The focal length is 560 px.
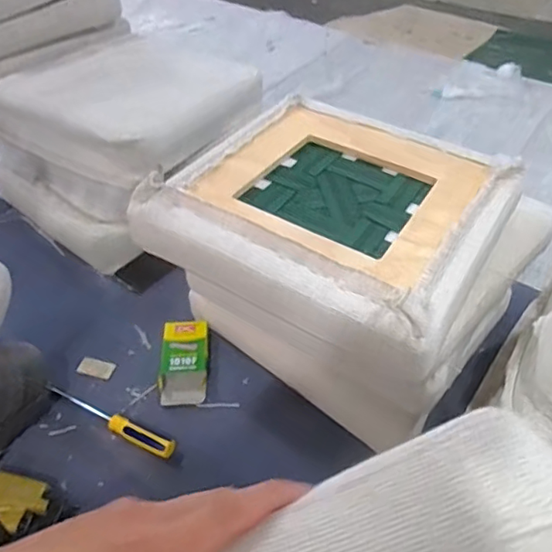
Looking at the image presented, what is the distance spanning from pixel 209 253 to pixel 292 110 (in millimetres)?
357

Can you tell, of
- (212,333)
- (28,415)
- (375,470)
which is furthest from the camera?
(212,333)

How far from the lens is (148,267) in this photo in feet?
3.864

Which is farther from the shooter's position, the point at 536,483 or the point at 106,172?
the point at 106,172

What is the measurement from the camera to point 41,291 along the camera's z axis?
1.186 m

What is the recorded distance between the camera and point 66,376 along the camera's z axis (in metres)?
1.009

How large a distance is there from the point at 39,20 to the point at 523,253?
1306 millimetres

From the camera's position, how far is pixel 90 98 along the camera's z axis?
1257mm

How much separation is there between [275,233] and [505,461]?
51.6 centimetres

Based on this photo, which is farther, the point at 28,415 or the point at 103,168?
the point at 103,168

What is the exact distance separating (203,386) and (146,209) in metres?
0.338

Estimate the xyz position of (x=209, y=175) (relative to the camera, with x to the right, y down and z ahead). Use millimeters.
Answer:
(-102, -155, 873)

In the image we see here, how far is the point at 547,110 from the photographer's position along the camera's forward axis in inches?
81.34

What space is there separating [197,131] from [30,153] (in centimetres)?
39.8

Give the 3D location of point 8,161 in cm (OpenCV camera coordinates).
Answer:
(-63.9, -27.5, 134.8)

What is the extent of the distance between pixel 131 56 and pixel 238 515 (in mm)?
1385

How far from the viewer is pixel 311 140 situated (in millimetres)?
950

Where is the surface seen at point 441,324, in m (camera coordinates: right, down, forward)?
(0.192, 0.056, 0.654)

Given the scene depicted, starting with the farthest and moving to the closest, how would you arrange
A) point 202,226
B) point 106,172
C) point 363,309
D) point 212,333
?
point 106,172 → point 212,333 → point 202,226 → point 363,309

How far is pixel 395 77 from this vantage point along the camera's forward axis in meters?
2.305

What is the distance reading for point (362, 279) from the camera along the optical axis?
69.4 centimetres

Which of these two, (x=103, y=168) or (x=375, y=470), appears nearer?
(x=375, y=470)

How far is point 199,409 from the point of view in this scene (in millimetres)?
953
